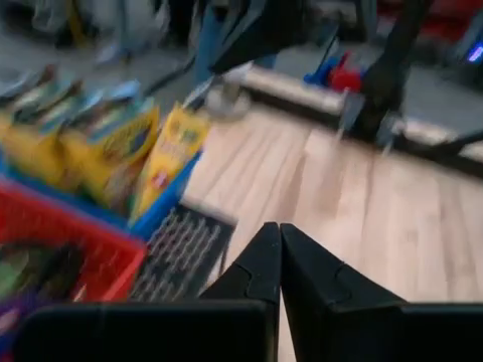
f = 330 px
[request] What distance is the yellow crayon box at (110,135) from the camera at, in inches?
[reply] Approximately 9.2 in
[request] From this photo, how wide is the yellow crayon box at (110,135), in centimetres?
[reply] Approximately 6.8 cm
